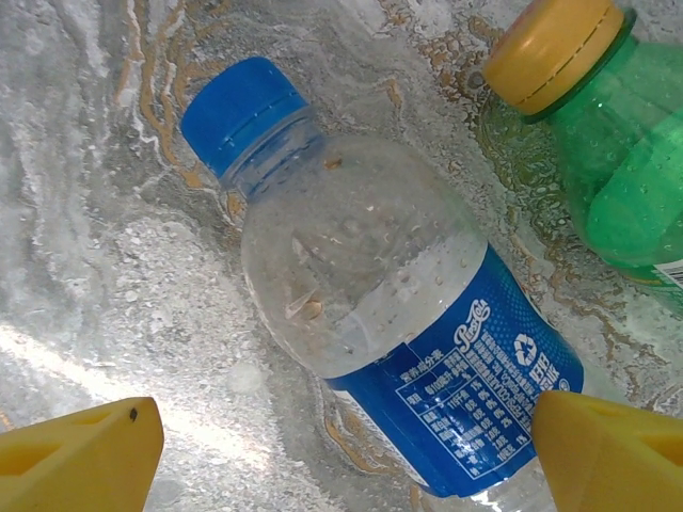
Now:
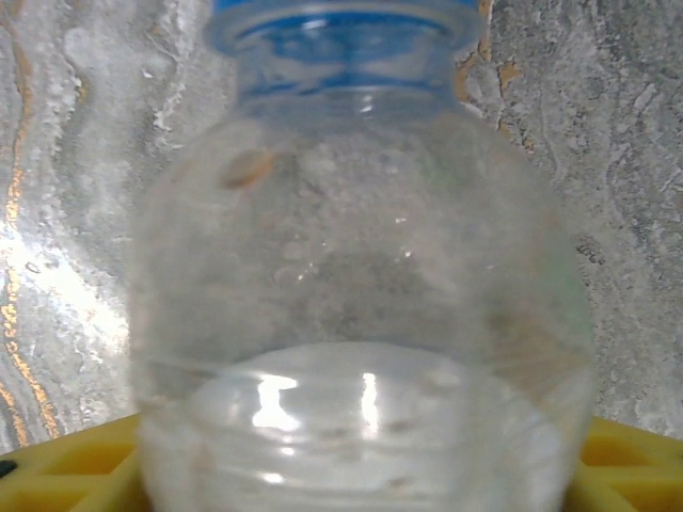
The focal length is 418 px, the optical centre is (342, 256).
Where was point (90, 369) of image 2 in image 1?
[31, 397]
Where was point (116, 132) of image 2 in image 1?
[14, 253]
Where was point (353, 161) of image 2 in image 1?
[149, 237]
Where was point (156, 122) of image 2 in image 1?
[34, 242]
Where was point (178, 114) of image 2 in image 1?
[45, 235]
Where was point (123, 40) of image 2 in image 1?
[5, 204]
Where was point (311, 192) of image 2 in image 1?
[130, 260]
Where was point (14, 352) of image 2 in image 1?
out of view
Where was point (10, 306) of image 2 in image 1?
out of view
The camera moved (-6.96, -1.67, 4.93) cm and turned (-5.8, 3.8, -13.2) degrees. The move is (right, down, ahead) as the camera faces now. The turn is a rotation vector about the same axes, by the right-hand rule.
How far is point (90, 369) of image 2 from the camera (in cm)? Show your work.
Match in image 1: (31, 397)
Lens distortion: small
Without the rotation = (31, 397) rotated by (5.8, -3.8, 13.2) degrees = (-28, 278)
Parallax in x = -28 - 90 = -118 px
Pixels from centre = -28 - 342 = -370 px
Depth = (focal length × move right - pixels from centre × move ahead) / parallax = (418 × (-6.96) - (-370) × 4.93) / (-118) = (-2909.28 - (-1824.1)) / (-118) = -1085.18 / (-118) = 9.2 cm
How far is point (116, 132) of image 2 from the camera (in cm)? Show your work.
Match in image 1: (14, 253)
Lens distortion: small
Without the rotation = (14, 253) rotated by (5.8, -3.8, 13.2) degrees = (-24, 126)
Parallax in x = -24 - 116 = -140 px
Pixels from centre = -24 - 342 = -366 px
Depth = (focal length × move right - pixels from centre × move ahead) / parallax = (418 × (-6.96) - (-366) × 4.93) / (-140) = (-2909.28 - (-1804.38)) / (-140) = -1104.9 / (-140) = 7.9 cm
